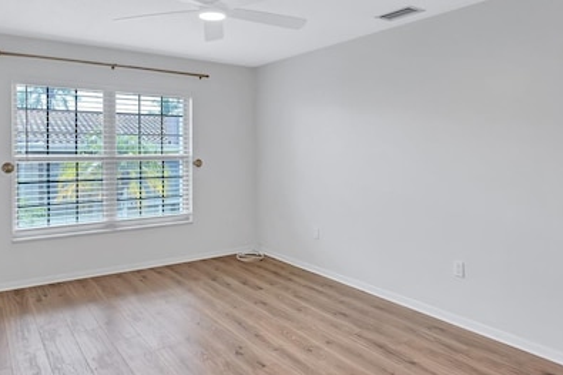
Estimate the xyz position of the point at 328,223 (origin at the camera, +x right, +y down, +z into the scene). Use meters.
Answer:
(0.50, 0.37, 4.62)

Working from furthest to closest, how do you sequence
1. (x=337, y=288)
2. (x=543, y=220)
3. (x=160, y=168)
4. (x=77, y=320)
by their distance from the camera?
(x=160, y=168), (x=337, y=288), (x=77, y=320), (x=543, y=220)

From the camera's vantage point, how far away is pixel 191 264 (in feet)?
16.8

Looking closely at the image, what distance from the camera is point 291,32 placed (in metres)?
3.85

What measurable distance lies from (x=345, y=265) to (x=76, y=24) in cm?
337

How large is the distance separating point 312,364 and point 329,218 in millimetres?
1969

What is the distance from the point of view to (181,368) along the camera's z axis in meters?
2.74

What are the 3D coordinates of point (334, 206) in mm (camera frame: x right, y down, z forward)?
(550, 183, 4530)

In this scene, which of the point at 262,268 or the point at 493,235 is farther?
the point at 262,268

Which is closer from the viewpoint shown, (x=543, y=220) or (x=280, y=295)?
(x=543, y=220)

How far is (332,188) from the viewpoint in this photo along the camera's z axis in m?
4.54

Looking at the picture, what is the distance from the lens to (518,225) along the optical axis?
3010 mm

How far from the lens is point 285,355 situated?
2.93m

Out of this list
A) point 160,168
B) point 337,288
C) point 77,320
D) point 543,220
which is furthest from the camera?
point 160,168

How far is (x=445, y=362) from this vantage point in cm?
284

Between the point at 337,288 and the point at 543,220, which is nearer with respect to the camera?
the point at 543,220

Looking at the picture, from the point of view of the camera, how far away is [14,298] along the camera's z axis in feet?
12.9

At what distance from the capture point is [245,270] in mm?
4902

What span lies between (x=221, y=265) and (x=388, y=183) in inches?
87.8

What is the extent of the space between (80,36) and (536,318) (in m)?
4.42

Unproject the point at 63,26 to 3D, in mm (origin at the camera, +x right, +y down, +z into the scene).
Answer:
(-1910, -1413, 3662)

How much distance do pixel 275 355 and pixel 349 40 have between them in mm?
2952

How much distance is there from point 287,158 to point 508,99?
266 cm
